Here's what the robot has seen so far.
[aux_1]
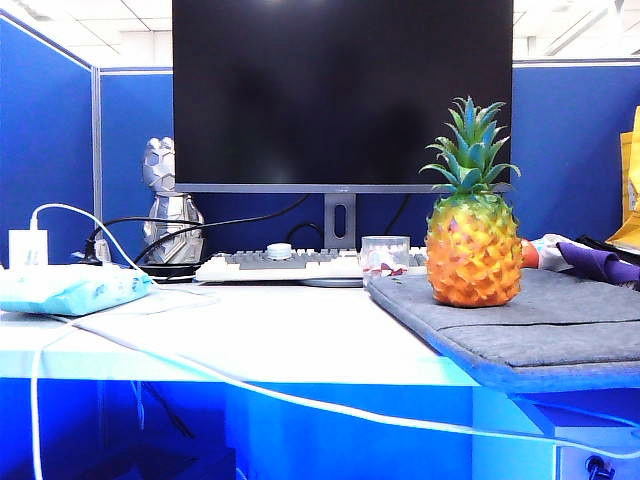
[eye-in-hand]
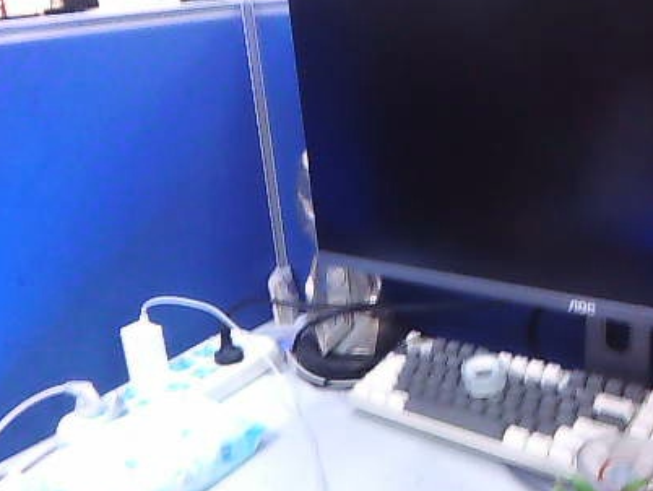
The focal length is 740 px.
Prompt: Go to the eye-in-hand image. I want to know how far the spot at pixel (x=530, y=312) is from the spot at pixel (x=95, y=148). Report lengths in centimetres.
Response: 54.4 centimeters

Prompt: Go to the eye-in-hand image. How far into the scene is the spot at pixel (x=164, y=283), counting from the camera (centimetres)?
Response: 97.0 centimeters

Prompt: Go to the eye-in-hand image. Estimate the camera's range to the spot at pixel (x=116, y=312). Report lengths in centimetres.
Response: 91.8 centimeters

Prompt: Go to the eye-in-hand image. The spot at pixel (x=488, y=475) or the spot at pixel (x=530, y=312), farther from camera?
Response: The spot at pixel (x=530, y=312)

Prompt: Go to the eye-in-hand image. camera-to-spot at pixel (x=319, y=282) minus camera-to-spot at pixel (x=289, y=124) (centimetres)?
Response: -15.1 centimeters

